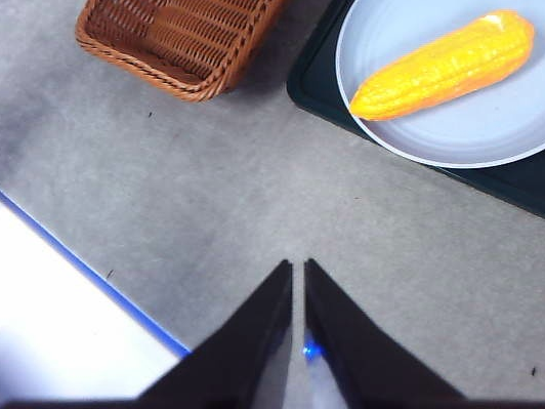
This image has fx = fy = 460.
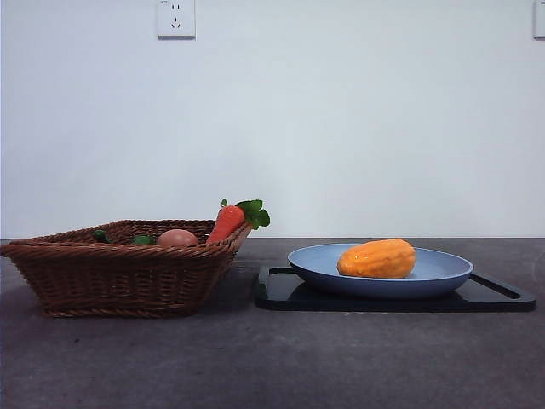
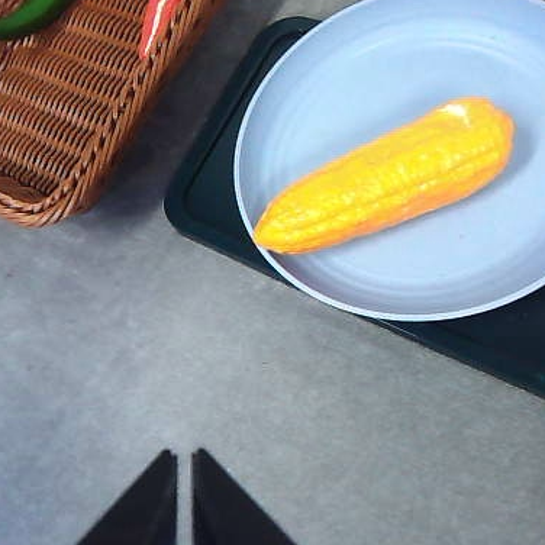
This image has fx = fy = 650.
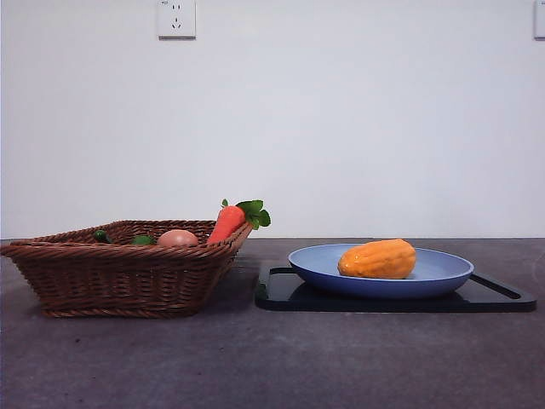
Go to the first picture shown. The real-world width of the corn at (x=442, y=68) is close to 4 cm.
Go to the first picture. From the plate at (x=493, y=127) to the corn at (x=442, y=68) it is 6 cm.
